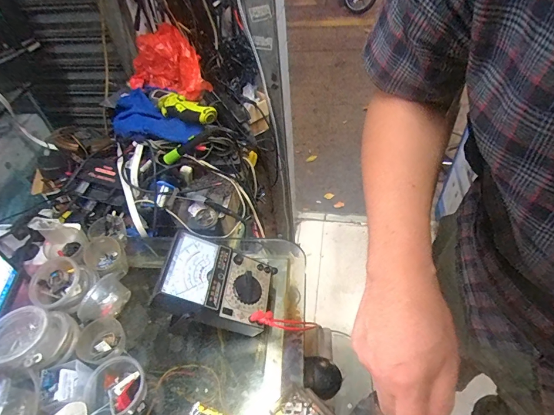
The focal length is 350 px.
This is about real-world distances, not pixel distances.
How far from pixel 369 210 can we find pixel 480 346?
0.331 m

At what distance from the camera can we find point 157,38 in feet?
3.027

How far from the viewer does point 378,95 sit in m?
0.425

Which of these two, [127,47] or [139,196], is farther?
[127,47]

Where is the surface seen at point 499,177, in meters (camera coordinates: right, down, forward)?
(0.180, -0.024, 0.284)

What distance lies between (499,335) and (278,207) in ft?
3.557

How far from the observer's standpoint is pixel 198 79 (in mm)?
927

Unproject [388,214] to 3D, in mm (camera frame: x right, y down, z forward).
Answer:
(112, 7, 350)

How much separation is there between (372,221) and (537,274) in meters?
0.148

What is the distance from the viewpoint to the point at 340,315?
145.9cm

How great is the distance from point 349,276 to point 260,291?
110.5 centimetres

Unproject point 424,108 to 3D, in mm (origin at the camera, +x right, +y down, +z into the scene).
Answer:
(161, -109, 382)

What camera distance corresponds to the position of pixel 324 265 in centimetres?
162.3

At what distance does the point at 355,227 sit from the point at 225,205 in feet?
3.683

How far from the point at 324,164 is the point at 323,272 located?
107.8 centimetres

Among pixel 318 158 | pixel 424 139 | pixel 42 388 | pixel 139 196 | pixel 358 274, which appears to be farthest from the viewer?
pixel 318 158

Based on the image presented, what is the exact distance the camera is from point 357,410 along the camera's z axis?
0.582 metres

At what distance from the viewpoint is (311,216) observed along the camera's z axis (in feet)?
6.246

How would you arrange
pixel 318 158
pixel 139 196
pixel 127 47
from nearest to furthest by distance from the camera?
pixel 139 196 < pixel 127 47 < pixel 318 158

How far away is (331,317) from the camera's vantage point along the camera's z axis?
4.748 feet

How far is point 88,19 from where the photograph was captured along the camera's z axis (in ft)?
3.690

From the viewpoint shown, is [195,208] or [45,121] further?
[45,121]

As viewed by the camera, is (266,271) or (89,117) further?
(89,117)
